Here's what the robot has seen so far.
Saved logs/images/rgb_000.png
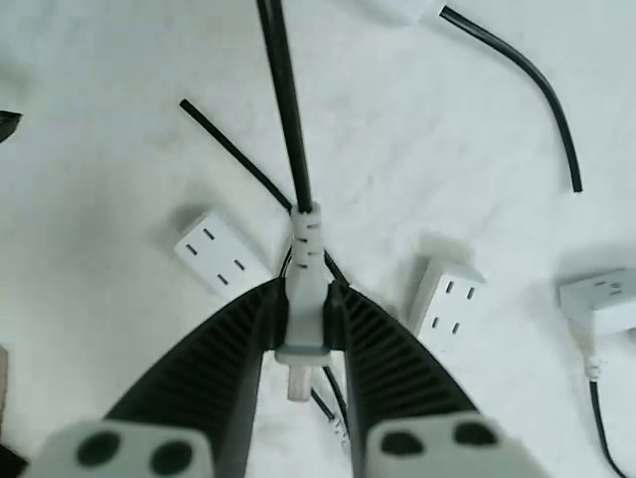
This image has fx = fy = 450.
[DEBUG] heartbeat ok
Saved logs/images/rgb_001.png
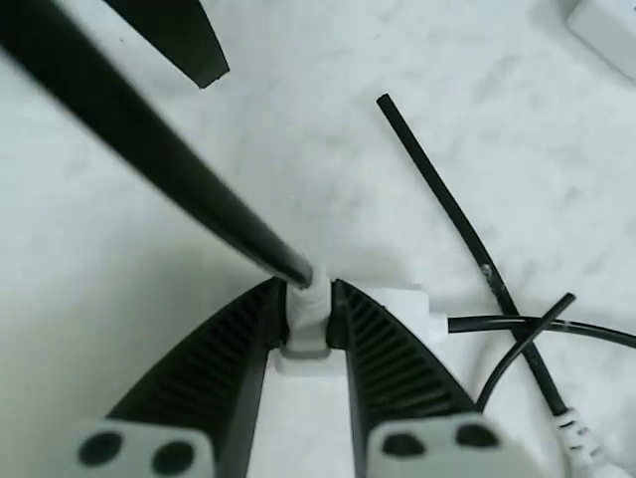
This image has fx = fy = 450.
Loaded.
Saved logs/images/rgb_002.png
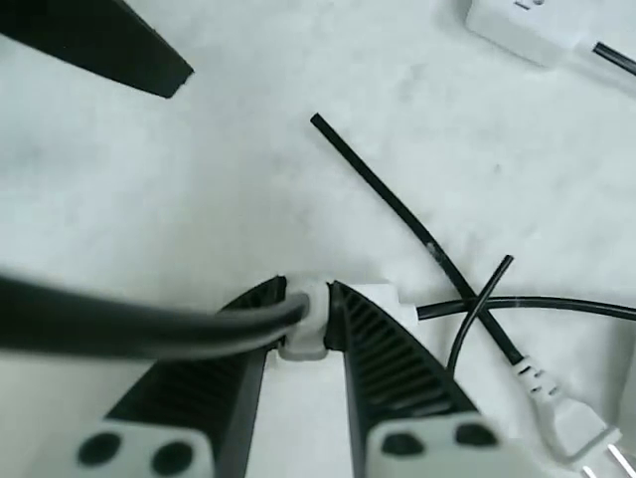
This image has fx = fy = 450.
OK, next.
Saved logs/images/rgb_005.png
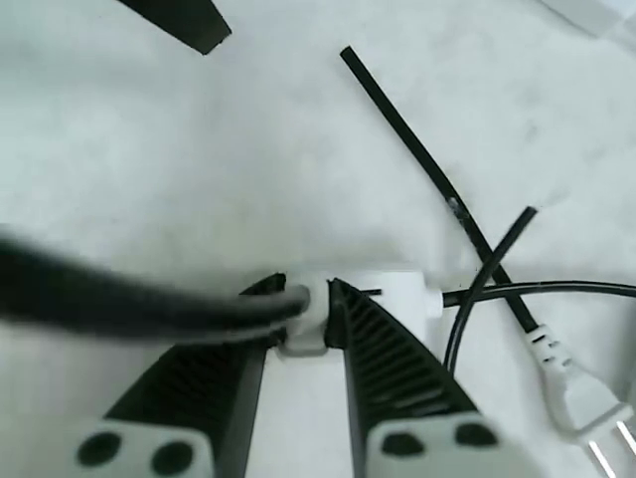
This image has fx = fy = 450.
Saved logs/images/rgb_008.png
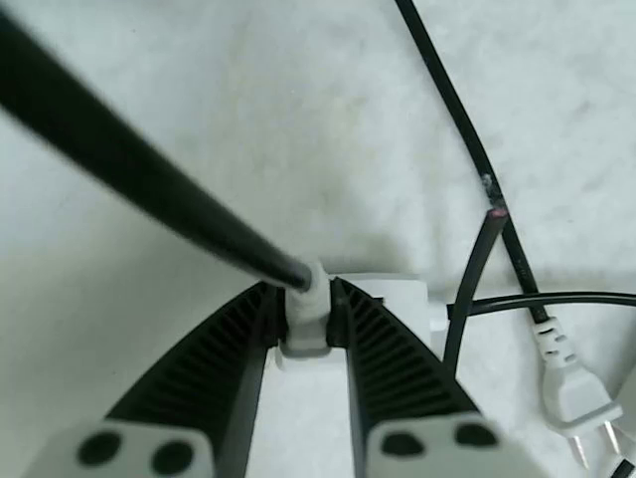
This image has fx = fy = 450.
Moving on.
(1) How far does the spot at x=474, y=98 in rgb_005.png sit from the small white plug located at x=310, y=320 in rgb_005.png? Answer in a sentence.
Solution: The distance of the small white plug located at x=310, y=320 in rgb_005.png from the spot at x=474, y=98 in rgb_005.png is about 11 centimeters.
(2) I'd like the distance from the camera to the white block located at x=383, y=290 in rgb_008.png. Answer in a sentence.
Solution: The white block located at x=383, y=290 in rgb_008.png sits 14 centimeters from the camera.
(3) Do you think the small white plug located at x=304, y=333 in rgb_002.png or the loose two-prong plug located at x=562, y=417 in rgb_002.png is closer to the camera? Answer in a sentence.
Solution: Between the small white plug located at x=304, y=333 in rgb_002.png and the loose two-prong plug located at x=562, y=417 in rgb_002.png, the one that comes first in depth is the small white plug.
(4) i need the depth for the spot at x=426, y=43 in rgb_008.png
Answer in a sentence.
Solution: The camera sees the spot at x=426, y=43 in rgb_008.png at a depth of 14 centimeters.
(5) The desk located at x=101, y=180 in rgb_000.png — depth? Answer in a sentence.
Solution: From the lens, the desk located at x=101, y=180 in rgb_000.png is about 24 centimeters away.
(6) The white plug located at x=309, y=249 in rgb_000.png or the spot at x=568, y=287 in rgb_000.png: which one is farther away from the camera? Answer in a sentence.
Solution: Of the two, the white plug located at x=309, y=249 in rgb_000.png and the spot at x=568, y=287 in rgb_000.png, the farther is the spot at x=568, y=287 in rgb_000.png.
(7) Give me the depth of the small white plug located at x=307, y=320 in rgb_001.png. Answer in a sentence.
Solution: The depth of the small white plug located at x=307, y=320 in rgb_001.png is 13 centimeters.
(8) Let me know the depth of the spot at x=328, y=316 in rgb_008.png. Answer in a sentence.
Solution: Along the camera's viewing axis, the spot at x=328, y=316 in rgb_008.png is 13 centimeters out.
